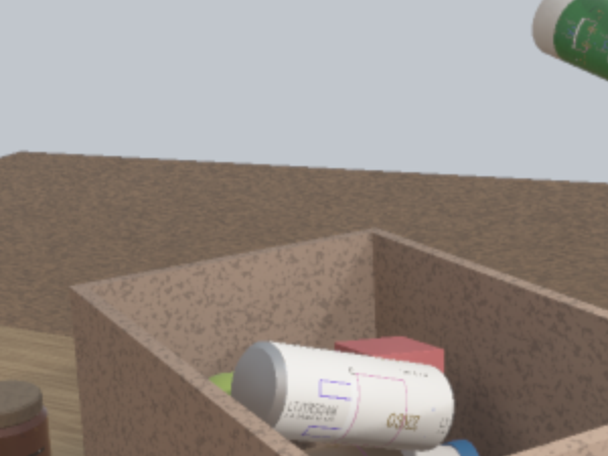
<question>camera to the jar located at x=9, y=432 distance pls</question>
<answer>Roughly 88 centimetres.</answer>
<question>Is point x=454, y=424 at a shallower depth than the can located at x=343, y=398? Return a boolean.</question>
<answer>False</answer>
<question>Please identify which of point x=5, y=452 and point x=414, y=351 is nearest the camera.</question>
<answer>Point x=414, y=351, by the look of it.</answer>
<question>Depth-wise, which is further back, point x=501, y=321 or point x=572, y=454?</question>
<answer>Point x=501, y=321, it's more distant.</answer>
<question>how far away is point x=351, y=313 from the camera in this shot</question>
<answer>Point x=351, y=313 sits about 89 centimetres away.</answer>
